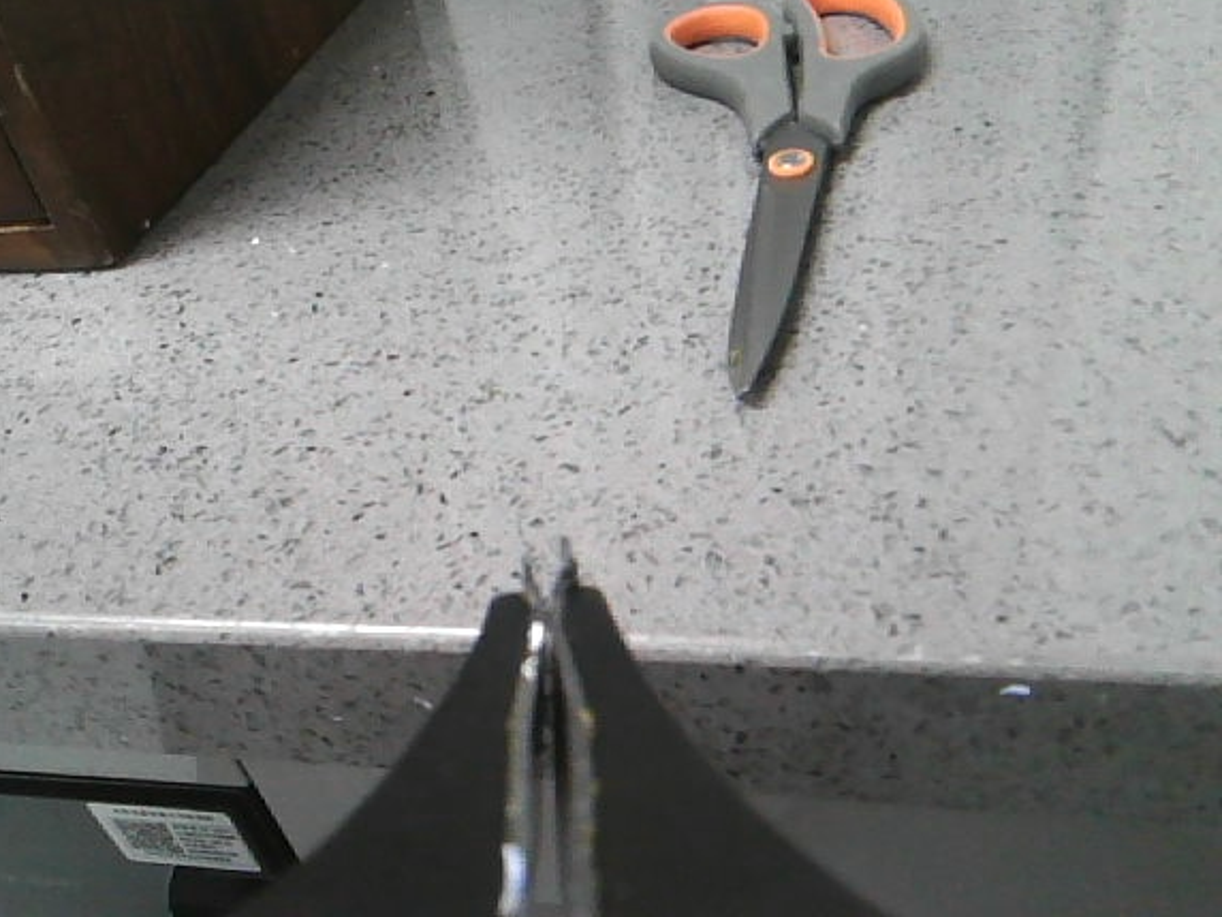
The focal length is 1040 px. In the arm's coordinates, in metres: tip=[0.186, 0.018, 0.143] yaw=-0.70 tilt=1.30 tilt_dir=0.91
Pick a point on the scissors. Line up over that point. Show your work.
Scissors: at (789, 150)
Spot straight below the gripper: (601, 848)
Error right in the image ≈ 0.061 m
Error up in the image ≈ 0.170 m
Image right, in the arm's axes = (cos(yaw), sin(yaw)) = (cos(-0.70), sin(-0.70)) = (0.765, -0.644)
Image up, in the arm's axes = (-sin(yaw), cos(yaw)) = (0.644, 0.765)
Move = error right · image right + error up · image up = 0.061 · (0.765, -0.644) + 0.170 · (0.644, 0.765) = (0.156, 0.091) m
Goal = tip + move = (0.186, 0.018) + (0.156, 0.091) = (0.342, 0.109) m
Distance to move = √(0.156² + 0.091²) = 0.181 m
Lined up already (within 0.02 m)? 0.181 ≥ 0.02, so no
